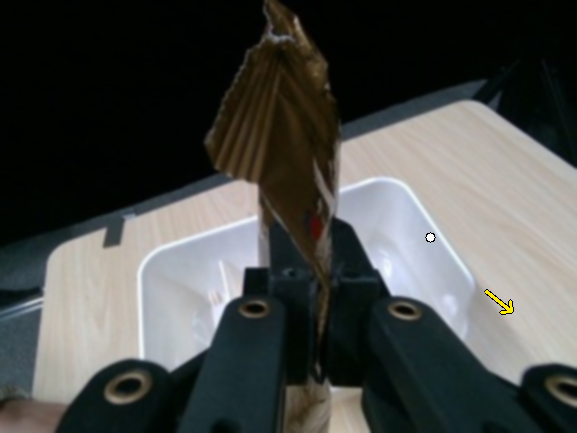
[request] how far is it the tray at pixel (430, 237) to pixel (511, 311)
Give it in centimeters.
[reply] ~11.0cm
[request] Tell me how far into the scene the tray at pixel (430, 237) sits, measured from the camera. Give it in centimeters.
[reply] ~31.3cm
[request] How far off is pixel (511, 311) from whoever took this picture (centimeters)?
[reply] ~34.6cm
